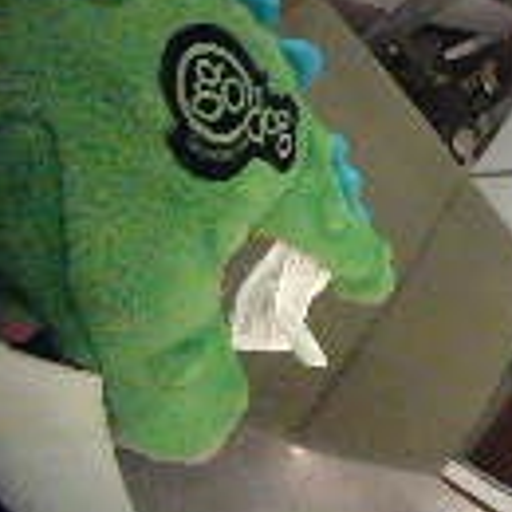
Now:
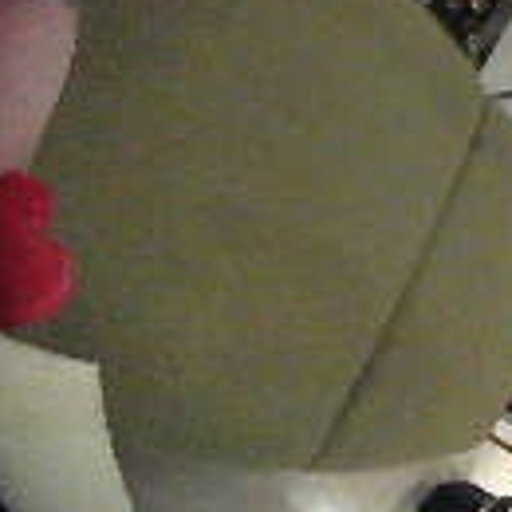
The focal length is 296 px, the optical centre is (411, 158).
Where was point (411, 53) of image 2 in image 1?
[409, 143]
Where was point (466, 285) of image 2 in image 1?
[435, 310]
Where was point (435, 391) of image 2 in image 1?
[404, 394]
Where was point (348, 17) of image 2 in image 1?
[371, 119]
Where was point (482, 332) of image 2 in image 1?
[447, 354]
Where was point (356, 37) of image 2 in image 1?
[375, 132]
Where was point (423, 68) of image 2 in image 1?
[416, 154]
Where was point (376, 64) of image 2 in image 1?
[385, 150]
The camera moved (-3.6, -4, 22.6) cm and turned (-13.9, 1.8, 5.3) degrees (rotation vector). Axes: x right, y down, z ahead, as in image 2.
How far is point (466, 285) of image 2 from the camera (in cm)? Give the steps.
Match in image 1: (435, 310)
Lens distortion: too large to triangulate
Estimated depth ~ 49.7 cm
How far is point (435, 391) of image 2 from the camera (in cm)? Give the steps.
Match in image 1: (404, 394)
Lens distortion: too large to triangulate
Estimated depth ~ 46.1 cm
